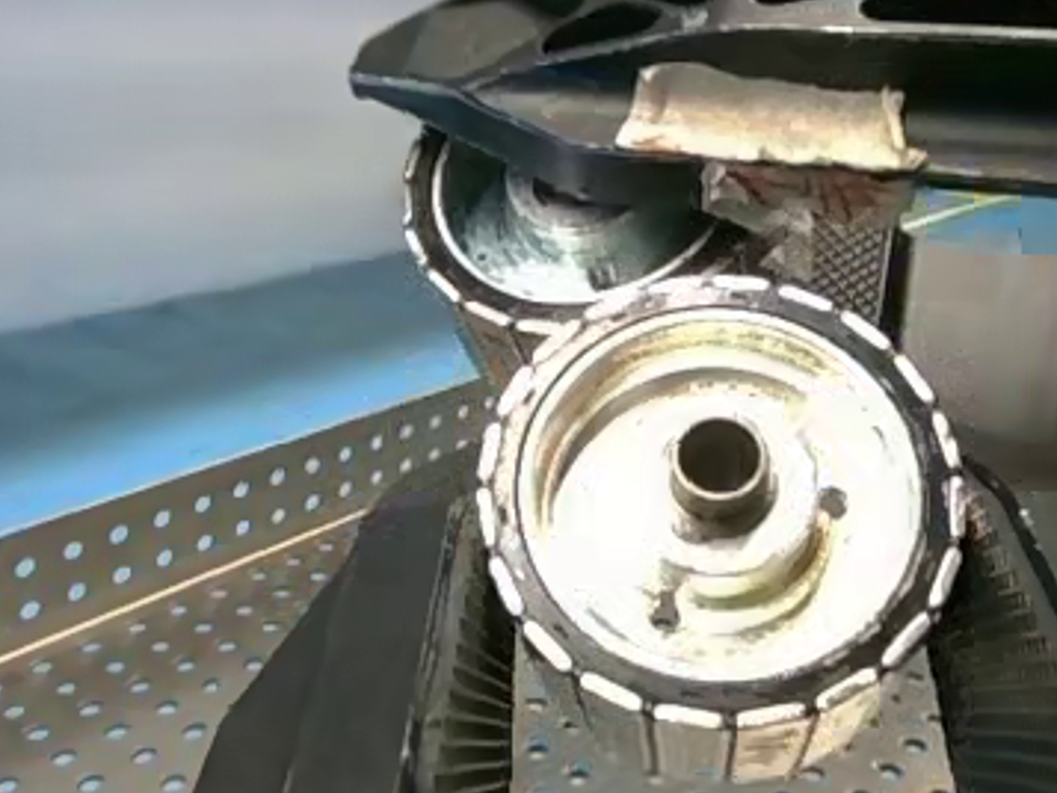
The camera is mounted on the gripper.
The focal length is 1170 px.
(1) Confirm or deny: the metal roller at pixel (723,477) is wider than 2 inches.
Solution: no
